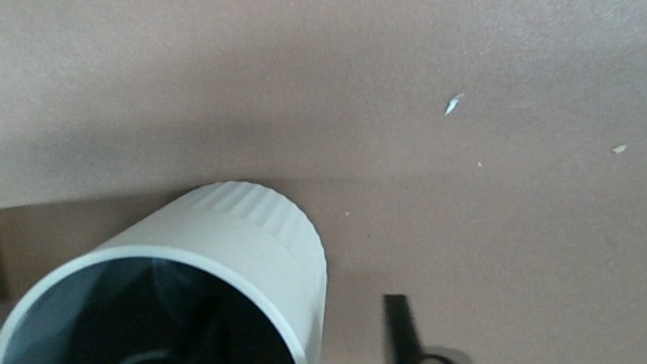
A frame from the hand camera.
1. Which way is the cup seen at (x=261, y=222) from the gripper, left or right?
left
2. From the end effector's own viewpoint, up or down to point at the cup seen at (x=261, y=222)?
up
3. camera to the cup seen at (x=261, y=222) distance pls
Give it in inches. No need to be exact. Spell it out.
seven inches
